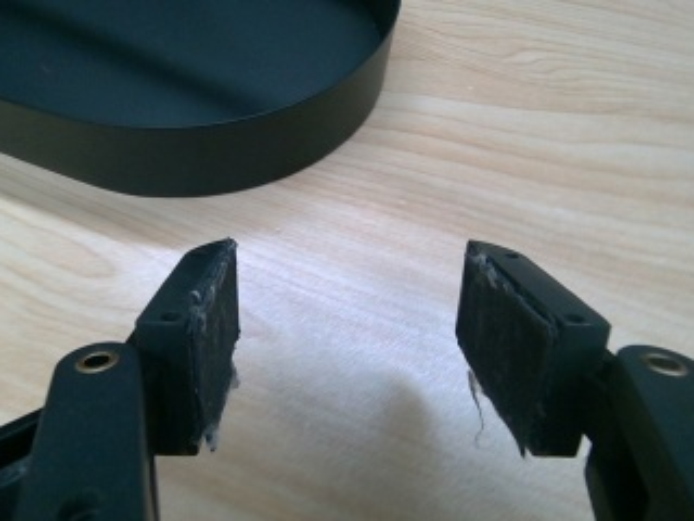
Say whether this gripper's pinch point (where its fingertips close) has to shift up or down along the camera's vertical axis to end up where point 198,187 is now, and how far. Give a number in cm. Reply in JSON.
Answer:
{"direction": "up", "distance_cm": 2.9}

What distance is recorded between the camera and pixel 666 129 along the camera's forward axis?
0.623ft

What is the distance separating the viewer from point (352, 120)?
161 mm

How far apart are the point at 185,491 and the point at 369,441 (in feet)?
0.146

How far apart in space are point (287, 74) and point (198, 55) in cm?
3.7

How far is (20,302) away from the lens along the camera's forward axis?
0.122 meters

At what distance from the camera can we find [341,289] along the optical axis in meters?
0.137

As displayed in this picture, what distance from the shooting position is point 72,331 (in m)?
0.120

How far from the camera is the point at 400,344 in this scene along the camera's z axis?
13.0 centimetres

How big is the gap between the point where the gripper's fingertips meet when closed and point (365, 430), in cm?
3.6

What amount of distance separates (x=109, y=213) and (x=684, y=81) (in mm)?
233

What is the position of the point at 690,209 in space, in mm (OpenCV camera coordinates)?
(117, -17, 169)

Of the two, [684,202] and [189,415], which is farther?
[684,202]

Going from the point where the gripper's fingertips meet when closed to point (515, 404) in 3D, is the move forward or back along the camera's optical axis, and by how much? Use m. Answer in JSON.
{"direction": "back", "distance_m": 0.031}

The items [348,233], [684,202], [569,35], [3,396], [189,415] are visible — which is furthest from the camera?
[569,35]

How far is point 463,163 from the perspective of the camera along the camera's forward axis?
6.63 inches

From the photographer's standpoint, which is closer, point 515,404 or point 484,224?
point 515,404

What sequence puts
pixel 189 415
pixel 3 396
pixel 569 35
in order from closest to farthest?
pixel 189 415
pixel 3 396
pixel 569 35

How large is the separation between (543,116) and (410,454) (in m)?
0.138

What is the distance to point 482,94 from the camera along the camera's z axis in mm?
189

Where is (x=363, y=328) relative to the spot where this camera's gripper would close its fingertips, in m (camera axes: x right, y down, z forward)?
(0.004, 0.012, 0.018)

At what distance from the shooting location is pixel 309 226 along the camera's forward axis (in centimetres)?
14.7

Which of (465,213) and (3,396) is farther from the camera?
(465,213)

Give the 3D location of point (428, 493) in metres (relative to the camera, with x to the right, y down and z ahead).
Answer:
(0.019, 0.054, 0.111)

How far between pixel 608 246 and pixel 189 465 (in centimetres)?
14.0

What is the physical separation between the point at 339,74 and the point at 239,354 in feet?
0.385

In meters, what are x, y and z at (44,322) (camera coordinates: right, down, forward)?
(-0.081, 0.017, 0.121)
